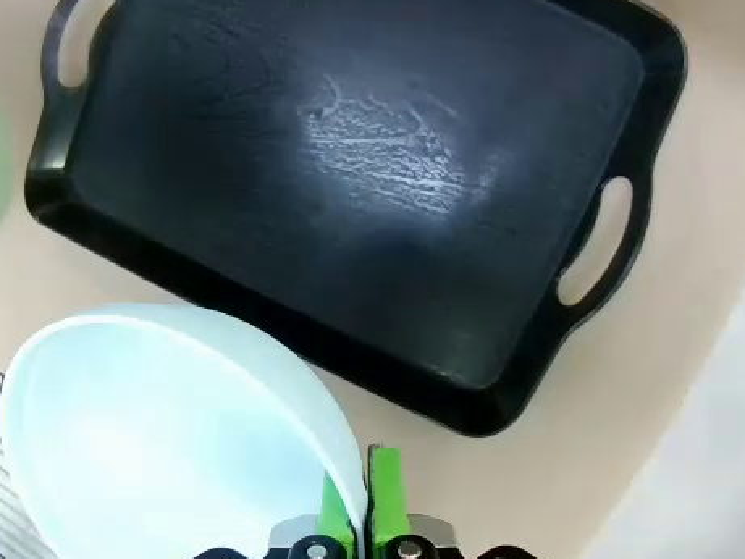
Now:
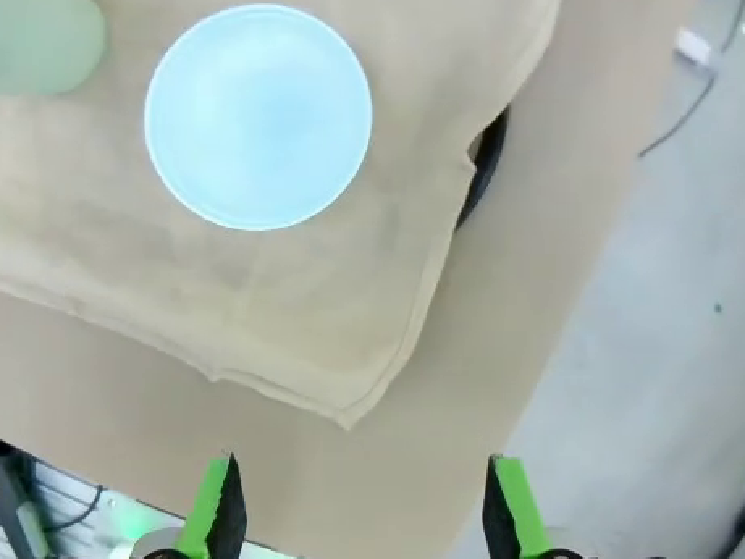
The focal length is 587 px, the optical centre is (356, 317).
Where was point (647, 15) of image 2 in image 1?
out of view
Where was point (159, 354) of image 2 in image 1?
hidden
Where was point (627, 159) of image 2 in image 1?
out of view
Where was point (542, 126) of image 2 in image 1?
[675, 220]
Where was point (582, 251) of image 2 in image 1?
[700, 340]
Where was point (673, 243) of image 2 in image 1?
out of view
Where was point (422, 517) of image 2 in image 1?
out of view
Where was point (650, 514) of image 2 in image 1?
out of view
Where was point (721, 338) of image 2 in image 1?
out of view
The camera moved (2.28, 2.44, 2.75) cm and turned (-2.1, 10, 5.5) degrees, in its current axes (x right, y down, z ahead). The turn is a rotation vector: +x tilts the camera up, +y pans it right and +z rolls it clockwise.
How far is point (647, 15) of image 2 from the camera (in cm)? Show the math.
Same point in image 1: out of view, so can't triangulate
Depth ≈ 30.2 cm
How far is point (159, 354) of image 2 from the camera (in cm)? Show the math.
Same point in image 1: hidden, so can't triangulate
Depth ≈ 37.3 cm
